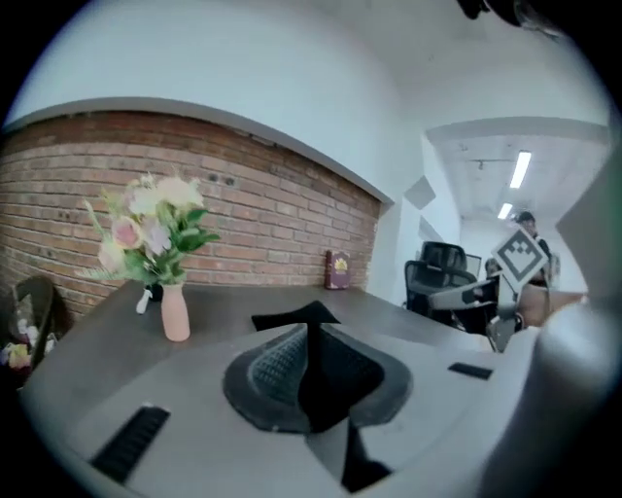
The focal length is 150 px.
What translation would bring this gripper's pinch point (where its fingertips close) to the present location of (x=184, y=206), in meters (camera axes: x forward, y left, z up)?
(0.062, 0.204, 0.119)

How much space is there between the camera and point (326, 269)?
87.2 centimetres

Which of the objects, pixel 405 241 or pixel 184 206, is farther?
pixel 405 241

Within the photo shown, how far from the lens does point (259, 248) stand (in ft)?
2.164

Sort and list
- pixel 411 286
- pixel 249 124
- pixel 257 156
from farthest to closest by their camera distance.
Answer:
pixel 411 286 → pixel 257 156 → pixel 249 124

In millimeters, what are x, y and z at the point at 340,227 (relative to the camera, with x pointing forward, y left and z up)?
(921, -168, 148)

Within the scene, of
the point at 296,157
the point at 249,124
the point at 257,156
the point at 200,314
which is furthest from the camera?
the point at 296,157

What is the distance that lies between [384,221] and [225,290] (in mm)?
1152

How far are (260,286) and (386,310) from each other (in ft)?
2.037

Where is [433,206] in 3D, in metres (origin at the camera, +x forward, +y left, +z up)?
(1.562, -1.565, 0.571)

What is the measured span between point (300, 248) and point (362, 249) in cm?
53.0

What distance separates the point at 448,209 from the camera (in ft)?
7.085

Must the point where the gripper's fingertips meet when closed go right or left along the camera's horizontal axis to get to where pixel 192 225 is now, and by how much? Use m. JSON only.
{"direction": "left", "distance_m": 0.236}

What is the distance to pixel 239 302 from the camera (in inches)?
18.72

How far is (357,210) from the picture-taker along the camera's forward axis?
98.8cm

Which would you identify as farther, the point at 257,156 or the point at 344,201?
the point at 344,201

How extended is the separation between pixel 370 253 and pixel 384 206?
1.315ft

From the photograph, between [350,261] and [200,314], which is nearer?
[200,314]

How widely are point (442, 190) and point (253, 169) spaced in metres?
2.809

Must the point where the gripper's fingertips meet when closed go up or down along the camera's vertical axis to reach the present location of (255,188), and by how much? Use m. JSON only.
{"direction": "up", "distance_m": 0.335}

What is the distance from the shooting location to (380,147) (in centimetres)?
84.0

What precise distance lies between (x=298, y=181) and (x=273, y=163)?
0.512 ft

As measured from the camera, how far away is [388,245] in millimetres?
1056

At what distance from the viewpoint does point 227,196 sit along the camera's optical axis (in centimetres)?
55.1

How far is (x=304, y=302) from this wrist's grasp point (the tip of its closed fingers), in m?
0.527

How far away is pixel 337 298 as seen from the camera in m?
0.714

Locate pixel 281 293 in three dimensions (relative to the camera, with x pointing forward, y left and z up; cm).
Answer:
(64.8, 15.2, -19.9)
